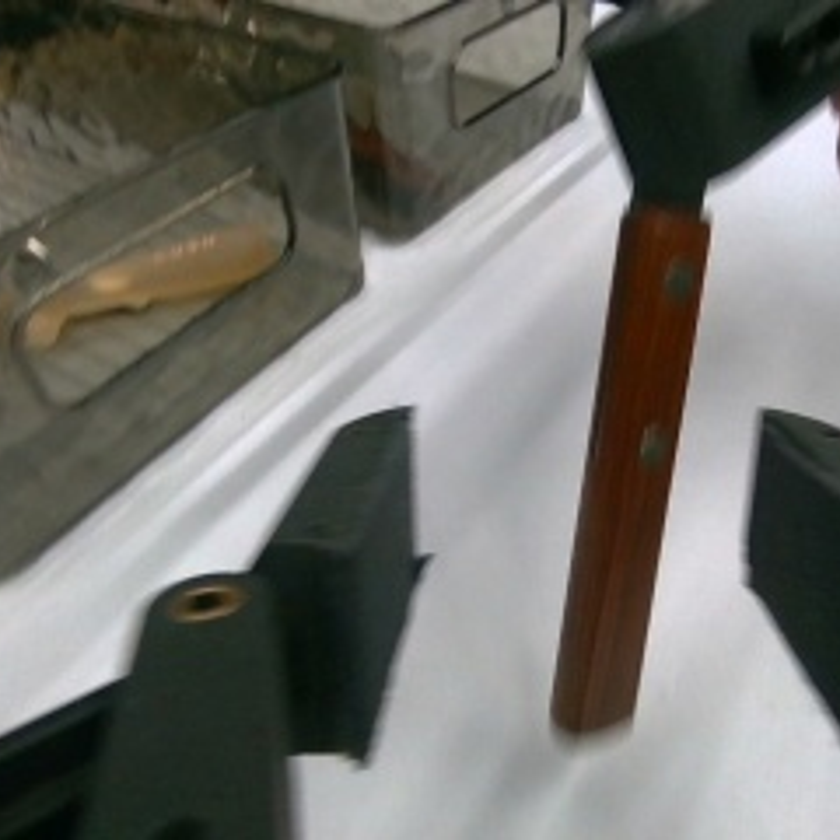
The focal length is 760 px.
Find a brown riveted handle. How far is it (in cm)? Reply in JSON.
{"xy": [663, 236], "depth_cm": 11.0}
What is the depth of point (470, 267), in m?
0.28
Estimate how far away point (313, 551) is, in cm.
7.1
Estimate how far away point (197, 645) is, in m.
0.06
